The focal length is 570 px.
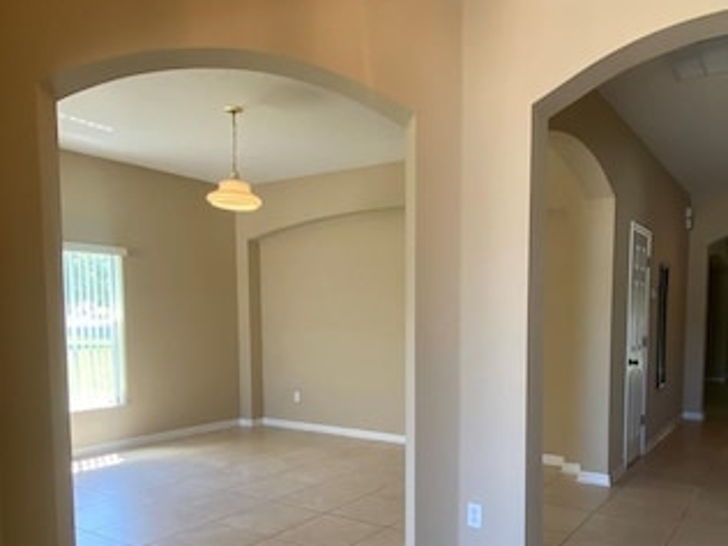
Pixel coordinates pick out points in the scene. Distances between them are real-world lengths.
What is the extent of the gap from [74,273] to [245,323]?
6.79 ft

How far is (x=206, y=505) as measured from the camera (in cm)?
418

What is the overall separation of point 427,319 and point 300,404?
475 centimetres

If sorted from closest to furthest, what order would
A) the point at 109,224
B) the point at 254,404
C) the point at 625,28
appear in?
the point at 625,28 < the point at 109,224 < the point at 254,404

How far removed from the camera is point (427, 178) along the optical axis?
2.81 m

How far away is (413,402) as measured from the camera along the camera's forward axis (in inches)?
108

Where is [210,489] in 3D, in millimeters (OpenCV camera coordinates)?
(-1234, 1804, 4595)

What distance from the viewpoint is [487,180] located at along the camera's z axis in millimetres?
2747

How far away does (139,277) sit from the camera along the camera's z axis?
647cm

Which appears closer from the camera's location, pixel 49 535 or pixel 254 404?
pixel 49 535

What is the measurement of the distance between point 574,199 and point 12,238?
402 centimetres

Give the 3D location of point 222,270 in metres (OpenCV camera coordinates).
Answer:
(-1.69, 0.05, 7.31)

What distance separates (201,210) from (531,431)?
5459mm

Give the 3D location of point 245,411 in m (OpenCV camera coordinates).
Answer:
(-1.51, 1.86, 7.42)

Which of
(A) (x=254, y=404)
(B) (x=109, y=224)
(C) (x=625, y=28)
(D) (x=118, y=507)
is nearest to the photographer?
(C) (x=625, y=28)

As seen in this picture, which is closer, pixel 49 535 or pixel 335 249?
pixel 49 535

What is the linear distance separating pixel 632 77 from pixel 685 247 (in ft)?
13.2

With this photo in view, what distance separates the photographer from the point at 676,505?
12.3 ft

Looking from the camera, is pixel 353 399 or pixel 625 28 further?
pixel 353 399

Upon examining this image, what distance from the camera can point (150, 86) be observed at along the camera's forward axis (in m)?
4.32

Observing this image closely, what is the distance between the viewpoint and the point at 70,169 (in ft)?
19.7

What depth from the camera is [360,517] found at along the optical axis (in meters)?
3.82

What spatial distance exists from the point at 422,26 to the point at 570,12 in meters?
0.67
